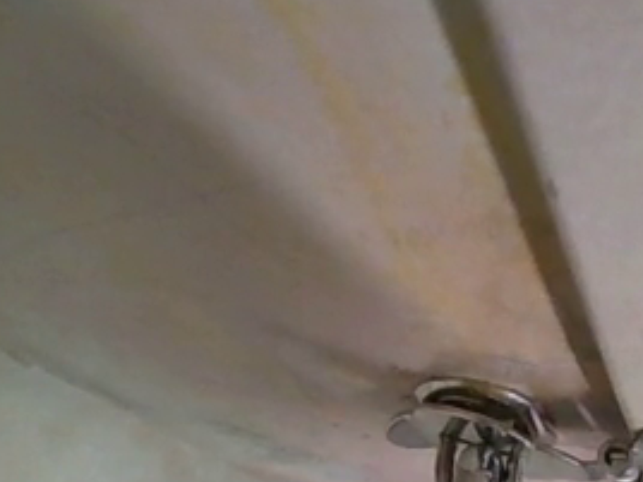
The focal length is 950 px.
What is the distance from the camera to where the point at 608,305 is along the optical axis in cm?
6.5

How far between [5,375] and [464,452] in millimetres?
88

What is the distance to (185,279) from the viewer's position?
3.23 inches

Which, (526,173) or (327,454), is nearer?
(526,173)

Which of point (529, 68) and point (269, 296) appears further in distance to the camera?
point (269, 296)

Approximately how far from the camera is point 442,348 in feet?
0.264

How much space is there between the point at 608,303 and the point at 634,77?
0.023m

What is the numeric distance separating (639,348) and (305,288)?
0.027 m

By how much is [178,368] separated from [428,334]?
3.6cm

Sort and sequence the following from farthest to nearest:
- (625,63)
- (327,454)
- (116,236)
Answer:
(327,454)
(116,236)
(625,63)

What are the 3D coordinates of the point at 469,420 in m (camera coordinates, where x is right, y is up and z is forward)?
(0.013, -0.016, 0.085)

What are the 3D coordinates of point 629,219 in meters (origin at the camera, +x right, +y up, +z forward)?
(0.019, 0.001, 0.056)

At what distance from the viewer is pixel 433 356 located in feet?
0.271

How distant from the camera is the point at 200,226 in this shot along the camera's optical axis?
0.072 meters

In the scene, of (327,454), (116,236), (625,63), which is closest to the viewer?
(625,63)

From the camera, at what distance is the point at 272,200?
0.217ft

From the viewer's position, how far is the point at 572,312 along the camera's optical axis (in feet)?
0.224

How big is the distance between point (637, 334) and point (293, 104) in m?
0.031

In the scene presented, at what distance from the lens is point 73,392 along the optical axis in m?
0.161

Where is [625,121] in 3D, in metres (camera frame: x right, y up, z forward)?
(0.016, 0.006, 0.049)

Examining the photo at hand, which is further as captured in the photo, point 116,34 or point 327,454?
point 327,454

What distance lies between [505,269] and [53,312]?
0.051m

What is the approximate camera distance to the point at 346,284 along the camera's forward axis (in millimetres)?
74
